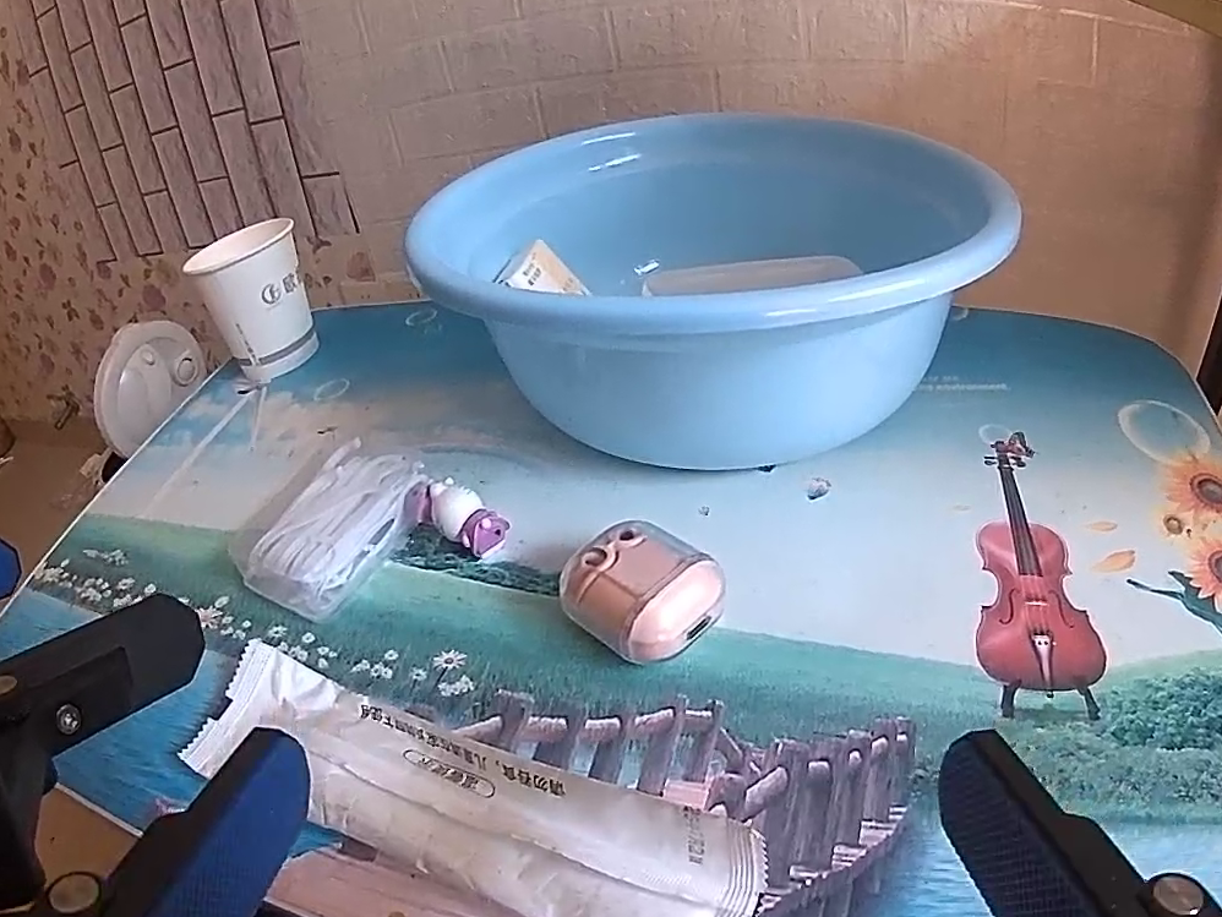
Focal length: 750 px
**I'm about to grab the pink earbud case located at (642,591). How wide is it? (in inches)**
around 1.9in

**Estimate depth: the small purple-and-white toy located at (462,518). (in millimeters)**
around 274mm

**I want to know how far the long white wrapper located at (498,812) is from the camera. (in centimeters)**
around 18.4cm

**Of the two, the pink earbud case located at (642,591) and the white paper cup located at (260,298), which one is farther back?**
the white paper cup

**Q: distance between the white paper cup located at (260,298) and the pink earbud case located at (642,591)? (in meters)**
around 0.314m

